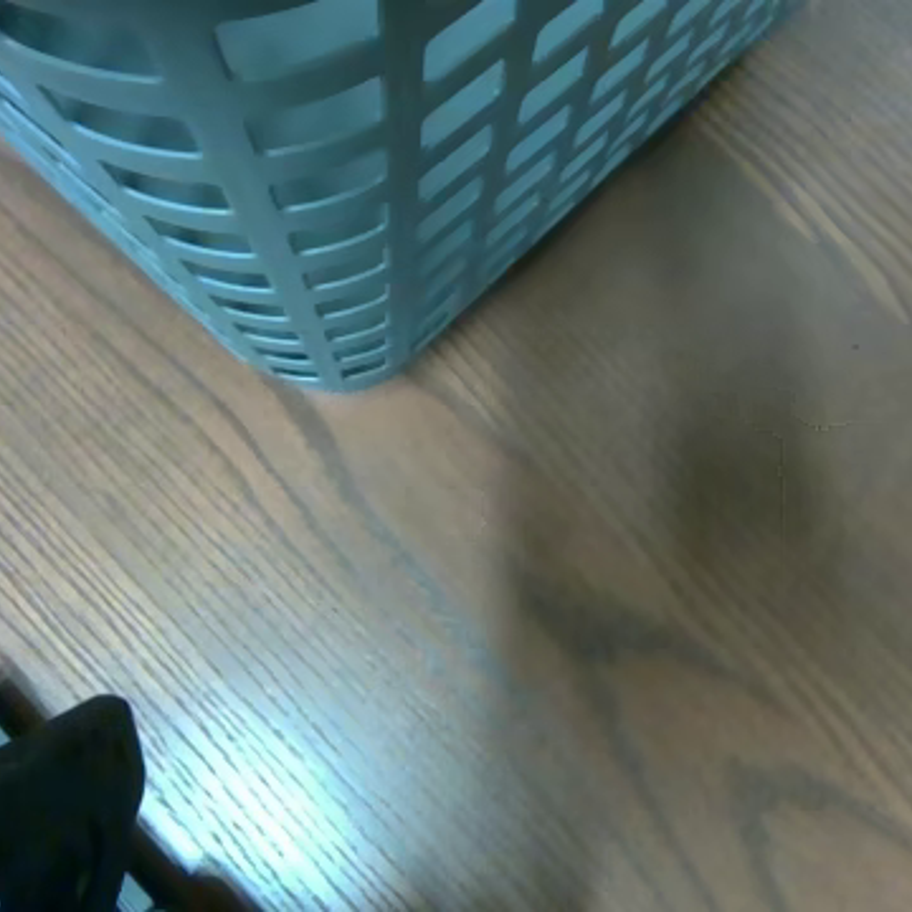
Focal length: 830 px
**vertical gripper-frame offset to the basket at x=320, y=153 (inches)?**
up by 2.2

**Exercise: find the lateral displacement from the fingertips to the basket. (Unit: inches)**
left by 1.6

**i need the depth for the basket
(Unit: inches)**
6.3

